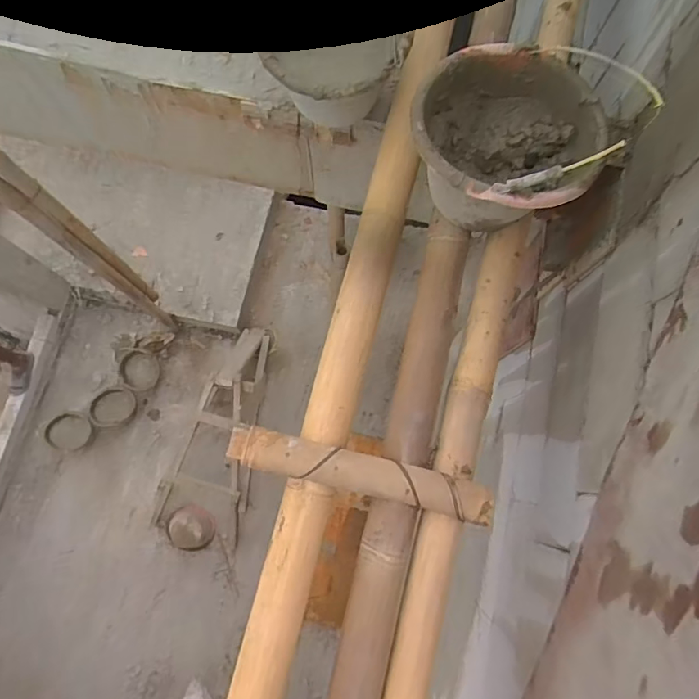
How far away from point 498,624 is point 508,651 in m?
0.100

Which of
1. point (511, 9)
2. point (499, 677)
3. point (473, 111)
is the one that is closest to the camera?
point (473, 111)

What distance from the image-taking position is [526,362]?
4.650ft

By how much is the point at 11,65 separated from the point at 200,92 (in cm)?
46.6

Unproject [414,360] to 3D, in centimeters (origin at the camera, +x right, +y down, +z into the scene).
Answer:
(11.0, 1.9, 88.6)

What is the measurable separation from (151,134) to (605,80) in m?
1.130

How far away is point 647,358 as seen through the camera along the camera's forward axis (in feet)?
2.664

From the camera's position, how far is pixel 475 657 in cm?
131.2

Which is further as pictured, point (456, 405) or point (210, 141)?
point (210, 141)

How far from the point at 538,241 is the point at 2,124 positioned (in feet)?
4.736

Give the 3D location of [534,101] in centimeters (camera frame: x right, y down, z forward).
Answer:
(30.4, -40.7, 85.7)

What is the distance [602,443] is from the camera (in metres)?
0.912

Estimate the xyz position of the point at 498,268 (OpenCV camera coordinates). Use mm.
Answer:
(264, -145, 930)

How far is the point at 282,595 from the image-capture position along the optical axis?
0.816m

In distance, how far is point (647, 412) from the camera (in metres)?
0.758

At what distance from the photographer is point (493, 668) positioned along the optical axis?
1179 millimetres

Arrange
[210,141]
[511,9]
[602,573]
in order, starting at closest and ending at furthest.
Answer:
[602,573] < [511,9] < [210,141]

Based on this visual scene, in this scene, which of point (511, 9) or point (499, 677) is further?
point (499, 677)

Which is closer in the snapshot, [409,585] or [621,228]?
[409,585]

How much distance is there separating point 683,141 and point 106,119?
47.18 inches

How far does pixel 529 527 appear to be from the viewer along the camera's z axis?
116.1cm

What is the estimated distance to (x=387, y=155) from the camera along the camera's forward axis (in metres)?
0.948
